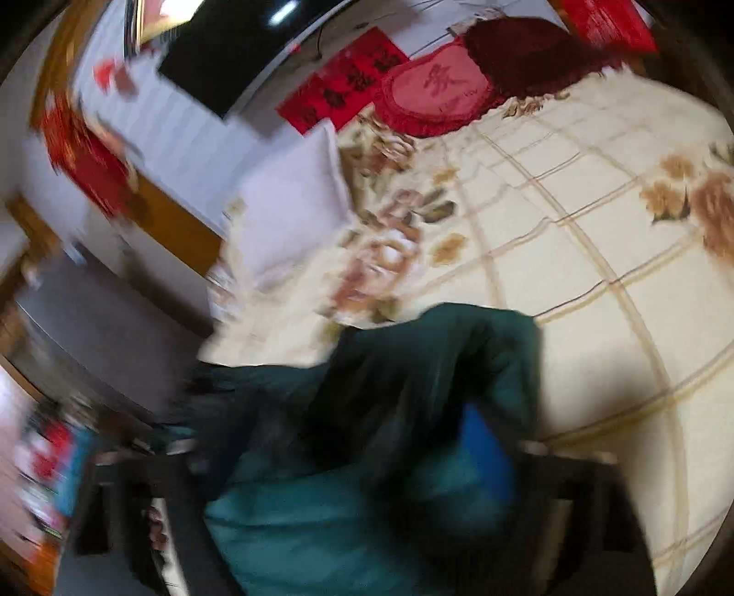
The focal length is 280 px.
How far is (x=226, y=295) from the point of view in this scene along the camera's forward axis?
101.2 cm

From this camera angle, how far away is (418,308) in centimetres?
29.3

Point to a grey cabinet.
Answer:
(92, 321)

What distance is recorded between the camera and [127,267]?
1.445m

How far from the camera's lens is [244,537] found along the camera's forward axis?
14.6 centimetres

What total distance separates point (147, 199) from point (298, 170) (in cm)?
97.3

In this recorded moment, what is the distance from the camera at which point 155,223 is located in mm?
1155

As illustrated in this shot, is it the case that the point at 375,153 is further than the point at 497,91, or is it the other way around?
the point at 375,153

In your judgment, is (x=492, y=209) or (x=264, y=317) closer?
(x=492, y=209)

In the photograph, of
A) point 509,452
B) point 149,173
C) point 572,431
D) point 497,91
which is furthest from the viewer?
point 149,173

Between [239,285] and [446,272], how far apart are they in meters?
0.878

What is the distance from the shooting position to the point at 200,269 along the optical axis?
1.385m

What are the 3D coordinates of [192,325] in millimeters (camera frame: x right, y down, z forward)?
(-1144, 82, 1759)

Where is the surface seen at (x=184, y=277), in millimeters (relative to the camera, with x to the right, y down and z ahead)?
(-1031, -219, 1471)

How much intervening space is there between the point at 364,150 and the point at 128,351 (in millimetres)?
1383

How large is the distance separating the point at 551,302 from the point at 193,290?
180.5 centimetres

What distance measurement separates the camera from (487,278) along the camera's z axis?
24.3cm

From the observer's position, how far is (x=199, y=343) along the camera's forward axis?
1.444 m
